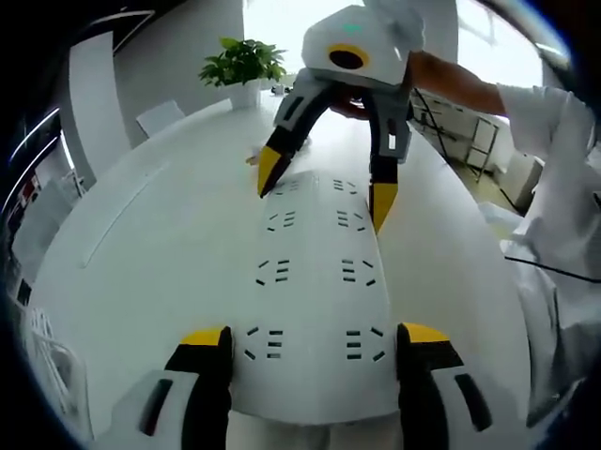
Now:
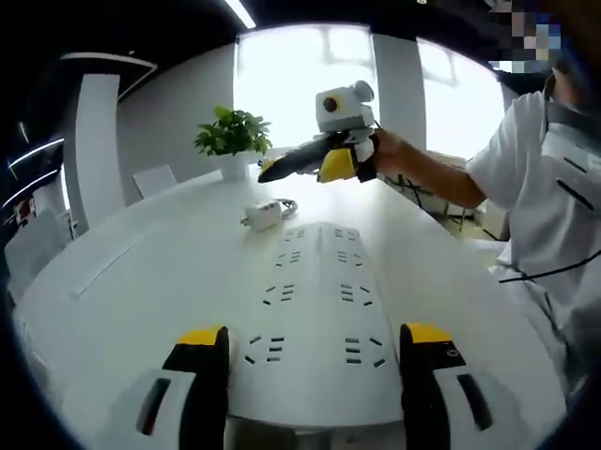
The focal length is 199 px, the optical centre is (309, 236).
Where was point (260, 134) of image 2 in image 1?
[273, 62]
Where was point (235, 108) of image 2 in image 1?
[245, 37]
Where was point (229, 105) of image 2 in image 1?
[239, 34]
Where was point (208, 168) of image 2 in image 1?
[217, 98]
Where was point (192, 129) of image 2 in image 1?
[199, 62]
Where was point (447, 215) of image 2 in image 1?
[467, 163]
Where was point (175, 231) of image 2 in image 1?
[180, 172]
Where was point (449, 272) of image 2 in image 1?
[459, 243]
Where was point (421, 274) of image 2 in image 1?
[430, 239]
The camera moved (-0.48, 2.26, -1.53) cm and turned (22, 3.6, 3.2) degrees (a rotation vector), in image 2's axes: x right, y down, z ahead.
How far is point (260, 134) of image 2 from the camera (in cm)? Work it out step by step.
In image 1: (273, 62)
Lens distortion: too large to triangulate
Estimated depth ≈ 83.3 cm
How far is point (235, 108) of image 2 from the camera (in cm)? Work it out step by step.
In image 1: (245, 37)
Lens distortion: too large to triangulate
Estimated depth ≈ 191.4 cm
